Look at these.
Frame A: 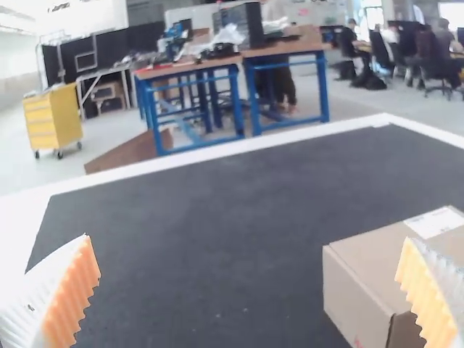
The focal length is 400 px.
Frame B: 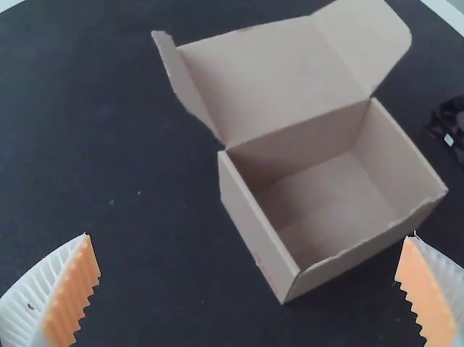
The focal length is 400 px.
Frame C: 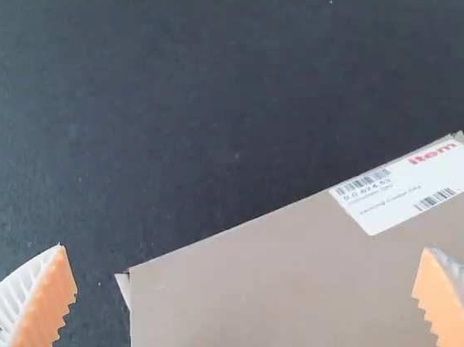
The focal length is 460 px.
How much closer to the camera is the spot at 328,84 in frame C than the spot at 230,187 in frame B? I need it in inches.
2.0in

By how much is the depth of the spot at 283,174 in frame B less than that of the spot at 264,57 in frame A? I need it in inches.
114.1in

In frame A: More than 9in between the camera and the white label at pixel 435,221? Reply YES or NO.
YES

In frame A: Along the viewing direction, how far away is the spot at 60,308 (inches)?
approximately 3.7in

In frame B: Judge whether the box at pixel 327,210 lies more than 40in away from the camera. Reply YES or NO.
NO

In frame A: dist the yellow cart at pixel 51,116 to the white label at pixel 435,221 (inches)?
approximately 188.0in

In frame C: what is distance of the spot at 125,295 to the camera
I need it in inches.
approximately 7.2in

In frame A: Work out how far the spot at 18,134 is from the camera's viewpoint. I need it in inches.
approximately 265.9in

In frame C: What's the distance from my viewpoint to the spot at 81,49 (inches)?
approximately 12.8in

